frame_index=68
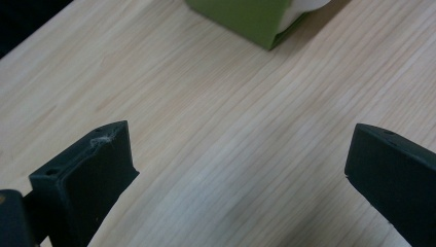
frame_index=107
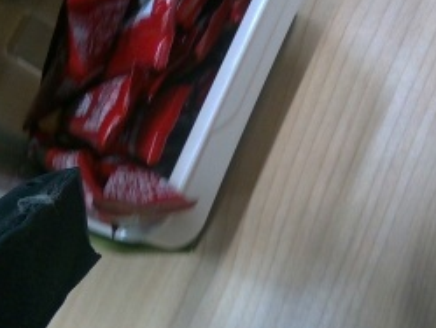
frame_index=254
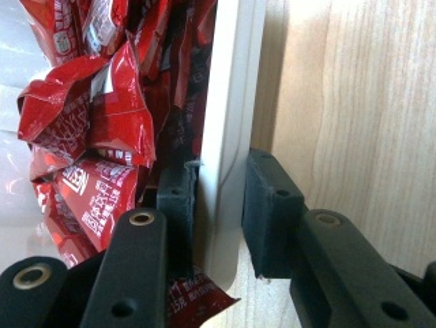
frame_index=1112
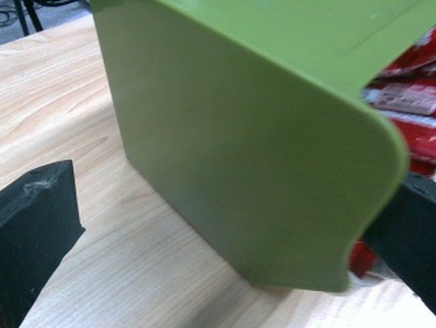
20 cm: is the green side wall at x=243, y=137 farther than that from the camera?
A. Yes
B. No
B
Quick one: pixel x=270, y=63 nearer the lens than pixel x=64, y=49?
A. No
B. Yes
B
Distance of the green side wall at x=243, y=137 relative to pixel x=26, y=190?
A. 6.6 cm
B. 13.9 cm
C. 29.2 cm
A
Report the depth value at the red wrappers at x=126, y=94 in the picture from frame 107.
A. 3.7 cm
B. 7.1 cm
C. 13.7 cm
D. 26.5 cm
C
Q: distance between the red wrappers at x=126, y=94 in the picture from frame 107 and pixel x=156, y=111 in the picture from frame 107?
1.2 cm
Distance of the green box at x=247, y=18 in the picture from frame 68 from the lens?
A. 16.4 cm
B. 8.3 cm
A
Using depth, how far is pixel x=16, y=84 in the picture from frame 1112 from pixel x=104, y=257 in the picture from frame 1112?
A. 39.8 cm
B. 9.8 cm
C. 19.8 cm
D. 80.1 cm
C
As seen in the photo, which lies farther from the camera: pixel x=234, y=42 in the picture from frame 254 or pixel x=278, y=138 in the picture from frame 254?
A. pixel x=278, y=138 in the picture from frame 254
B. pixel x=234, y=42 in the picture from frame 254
A
